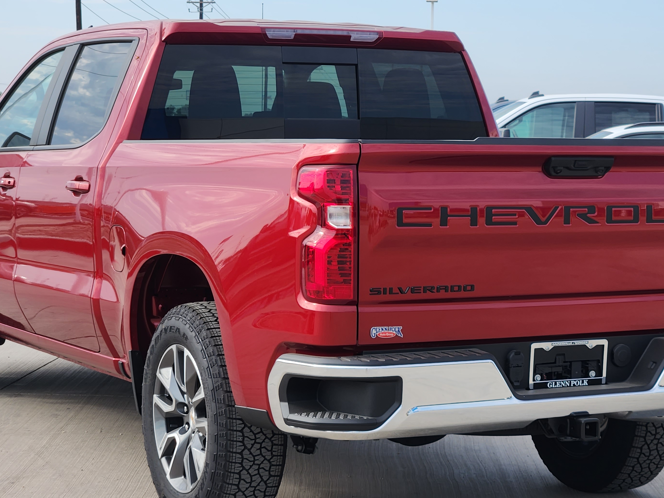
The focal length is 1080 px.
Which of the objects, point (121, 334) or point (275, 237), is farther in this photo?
point (121, 334)

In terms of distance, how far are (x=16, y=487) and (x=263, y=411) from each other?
5.34 feet

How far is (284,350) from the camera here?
3.58m

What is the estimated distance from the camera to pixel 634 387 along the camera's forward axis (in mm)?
3785

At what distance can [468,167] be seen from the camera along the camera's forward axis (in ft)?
11.6

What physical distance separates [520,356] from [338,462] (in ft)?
6.01

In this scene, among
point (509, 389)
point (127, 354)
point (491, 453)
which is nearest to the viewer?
point (509, 389)

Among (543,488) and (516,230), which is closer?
(516,230)

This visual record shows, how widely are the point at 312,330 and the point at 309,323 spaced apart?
25mm

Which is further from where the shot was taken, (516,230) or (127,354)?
(127,354)

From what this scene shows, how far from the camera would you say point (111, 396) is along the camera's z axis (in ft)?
21.7

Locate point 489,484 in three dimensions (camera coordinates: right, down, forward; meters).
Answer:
(0.72, 1.07, 4.90)

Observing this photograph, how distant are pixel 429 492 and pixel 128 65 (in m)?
2.36

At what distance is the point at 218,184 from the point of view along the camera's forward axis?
398cm

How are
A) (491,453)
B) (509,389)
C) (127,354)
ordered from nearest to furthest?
(509,389)
(127,354)
(491,453)

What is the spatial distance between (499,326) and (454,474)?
1651mm

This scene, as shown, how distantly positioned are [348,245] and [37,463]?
8.06 ft

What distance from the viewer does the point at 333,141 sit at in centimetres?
342

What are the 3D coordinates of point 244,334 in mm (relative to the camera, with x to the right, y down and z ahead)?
(-304, 296, 3760)

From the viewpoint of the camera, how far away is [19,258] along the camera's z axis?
18.1ft

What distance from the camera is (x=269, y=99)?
5.14 metres

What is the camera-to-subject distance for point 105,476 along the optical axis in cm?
492

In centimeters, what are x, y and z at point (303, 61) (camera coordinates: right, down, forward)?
(-13, -90, 518)
